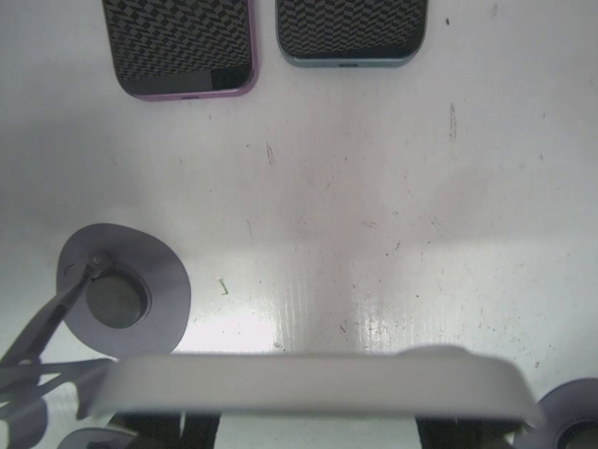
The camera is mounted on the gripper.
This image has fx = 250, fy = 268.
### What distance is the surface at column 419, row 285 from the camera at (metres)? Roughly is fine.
about 0.15 m

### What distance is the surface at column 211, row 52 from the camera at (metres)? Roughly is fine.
about 0.13 m

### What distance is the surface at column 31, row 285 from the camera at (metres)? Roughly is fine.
about 0.16 m

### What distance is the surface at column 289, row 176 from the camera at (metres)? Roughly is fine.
about 0.14 m

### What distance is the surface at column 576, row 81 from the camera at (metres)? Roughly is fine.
about 0.13 m

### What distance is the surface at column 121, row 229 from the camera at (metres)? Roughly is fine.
about 0.15 m

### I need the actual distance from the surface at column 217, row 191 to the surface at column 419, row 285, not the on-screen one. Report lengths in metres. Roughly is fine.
about 0.13 m

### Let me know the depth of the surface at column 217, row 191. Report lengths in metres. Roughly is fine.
about 0.14 m

